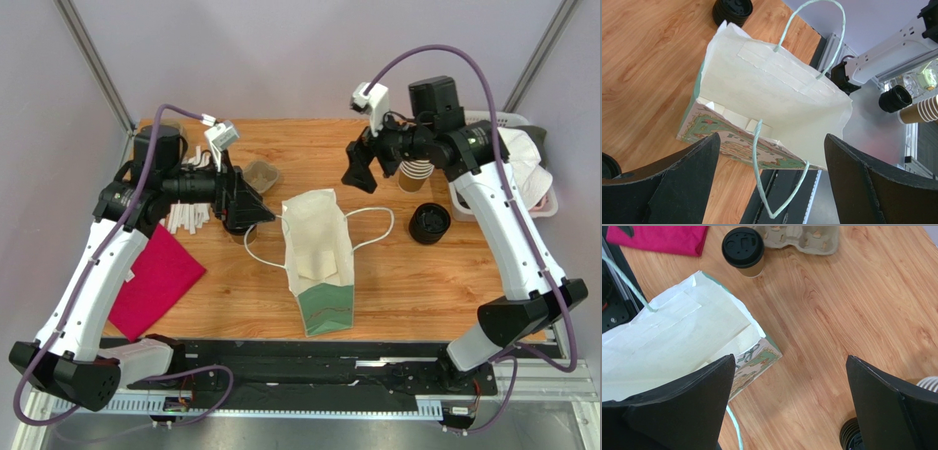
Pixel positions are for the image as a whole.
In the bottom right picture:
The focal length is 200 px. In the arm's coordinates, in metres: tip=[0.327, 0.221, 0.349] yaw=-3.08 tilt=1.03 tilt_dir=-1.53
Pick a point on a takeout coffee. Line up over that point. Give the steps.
Takeout coffee: at (743, 252)
Spot straight below the gripper: (786, 365)
Offset right in the image ~ -0.087 m
Offset up in the image ~ 0.225 m
Image right, in the arm's axes = (cos(yaw), sin(yaw)) = (cos(-3.08), sin(-3.08)) = (-0.998, -0.062)
Image up, in the arm's axes = (-sin(yaw), cos(yaw)) = (0.062, -0.998)
Move = offset right * image right + offset up * image up = -0.087 * (-0.998, -0.062) + 0.225 * (0.062, -0.998) = (0.101, -0.219) m
Goal = tip + move = (0.327, 0.221) + (0.101, -0.219) = (0.428, 0.002) m
Distance to move = sqrt(0.101**2 + (-0.219)**2) = 0.241 m
Lined up already (within 0.02 m)? 0.241 >= 0.02, so no
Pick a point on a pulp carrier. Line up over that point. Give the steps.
Pulp carrier: at (799, 235)
Spot straight below the gripper: (786, 365)
Offset right in the image ~ 0.031 m
Offset up in the image ~ 0.300 m
Image right, in the arm's axes = (cos(yaw), sin(yaw)) = (cos(-3.08), sin(-3.08)) = (-0.998, -0.062)
Image up, in the arm's axes = (-sin(yaw), cos(yaw)) = (0.062, -0.998)
Move = offset right * image right + offset up * image up = 0.031 * (-0.998, -0.062) + 0.300 * (0.062, -0.998) = (-0.012, -0.301) m
Goal = tip + move = (0.327, 0.221) + (-0.012, -0.301) = (0.315, -0.080) m
Distance to move = sqrt((-0.012)**2 + (-0.301)**2) = 0.301 m
Lined up already (within 0.02 m)? 0.301 >= 0.02, so no
